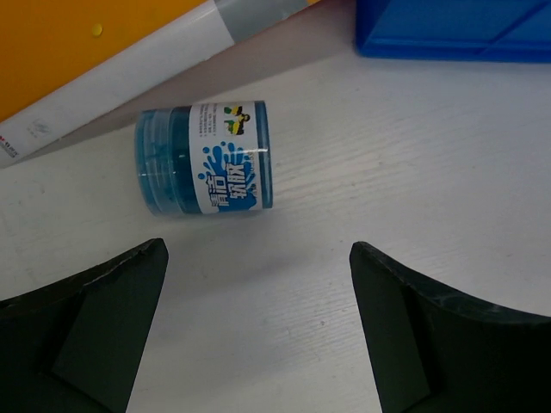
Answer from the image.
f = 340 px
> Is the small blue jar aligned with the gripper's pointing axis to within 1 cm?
Nope
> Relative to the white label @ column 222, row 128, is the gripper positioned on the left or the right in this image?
right
